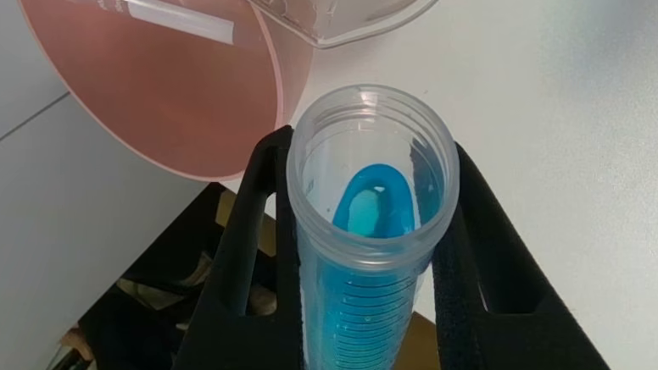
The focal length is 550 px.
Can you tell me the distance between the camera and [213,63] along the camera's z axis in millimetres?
301

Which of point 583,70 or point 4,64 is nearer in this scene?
point 583,70

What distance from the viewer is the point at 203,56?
0.992 ft

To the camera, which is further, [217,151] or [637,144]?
[217,151]

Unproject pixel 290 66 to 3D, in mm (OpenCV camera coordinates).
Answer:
(-15, -46, 210)

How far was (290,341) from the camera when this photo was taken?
7.6 cm

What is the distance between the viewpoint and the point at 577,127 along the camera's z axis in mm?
243

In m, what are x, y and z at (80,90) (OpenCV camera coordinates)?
(-0.131, -0.050, 0.284)

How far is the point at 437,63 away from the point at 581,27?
6.5cm

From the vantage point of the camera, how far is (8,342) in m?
0.568

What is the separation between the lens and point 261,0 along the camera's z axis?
0.484ft

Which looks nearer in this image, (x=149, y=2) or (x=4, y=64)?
(x=149, y=2)

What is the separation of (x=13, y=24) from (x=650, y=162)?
375mm

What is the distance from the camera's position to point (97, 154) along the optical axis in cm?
52.9

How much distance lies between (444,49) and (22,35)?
28.6cm

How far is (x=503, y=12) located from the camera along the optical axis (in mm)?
226

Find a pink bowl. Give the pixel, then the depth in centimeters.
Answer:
(158,92), 30.0 centimeters

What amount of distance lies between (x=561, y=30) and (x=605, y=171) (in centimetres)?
7.2
